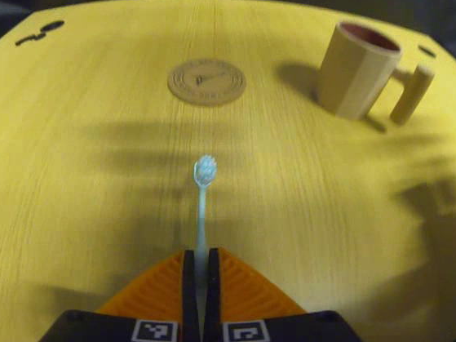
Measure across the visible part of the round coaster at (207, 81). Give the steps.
Physical size ≈ 9.3 cm
Edges: (167, 82), (245, 82)
Size in the image = 245 − 167 = 78 px
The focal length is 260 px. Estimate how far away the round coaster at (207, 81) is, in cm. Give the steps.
Depth = focal length × physical size / size in the image = 260 × 9.3 / 78 = 31.0 cm
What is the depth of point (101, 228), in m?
0.181
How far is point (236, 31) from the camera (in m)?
0.399
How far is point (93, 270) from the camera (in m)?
0.157
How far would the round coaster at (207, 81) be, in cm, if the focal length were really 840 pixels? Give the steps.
Depth = focal length × physical size / size in the image = 840 × 9.3 / 78 = 100.2 cm
